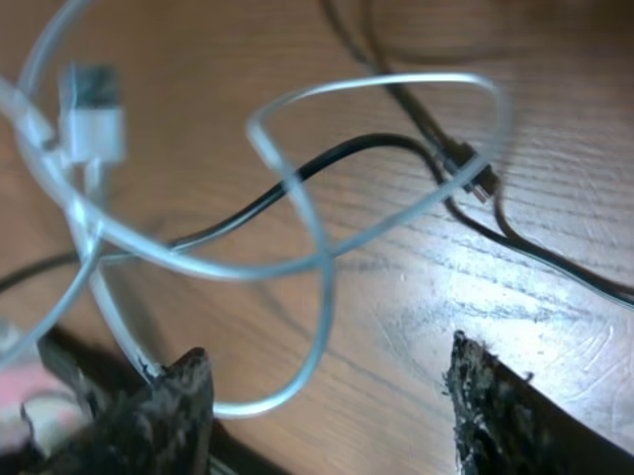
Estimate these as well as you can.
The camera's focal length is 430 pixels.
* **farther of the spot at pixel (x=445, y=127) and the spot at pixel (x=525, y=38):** The spot at pixel (x=445, y=127).
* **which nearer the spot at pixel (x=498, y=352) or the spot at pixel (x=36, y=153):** The spot at pixel (x=498, y=352).
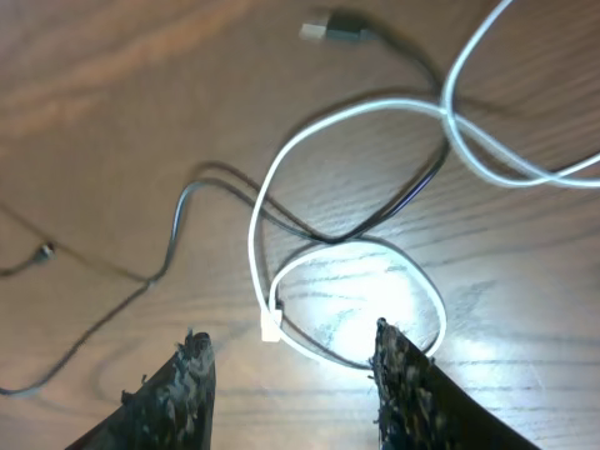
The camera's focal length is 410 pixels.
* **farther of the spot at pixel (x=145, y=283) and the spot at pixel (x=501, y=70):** The spot at pixel (x=145, y=283).
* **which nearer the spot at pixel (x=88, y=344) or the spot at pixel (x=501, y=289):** The spot at pixel (x=501, y=289).
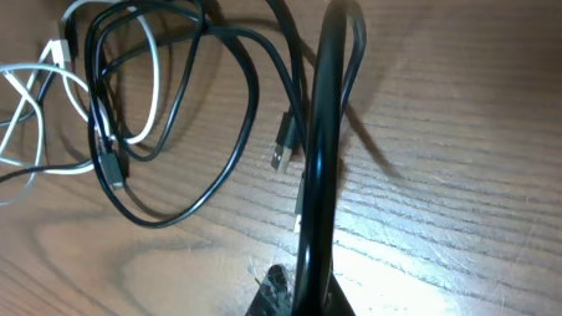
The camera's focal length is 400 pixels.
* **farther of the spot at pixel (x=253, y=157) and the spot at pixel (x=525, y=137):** The spot at pixel (x=253, y=157).
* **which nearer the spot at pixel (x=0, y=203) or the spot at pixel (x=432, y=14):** The spot at pixel (x=432, y=14).
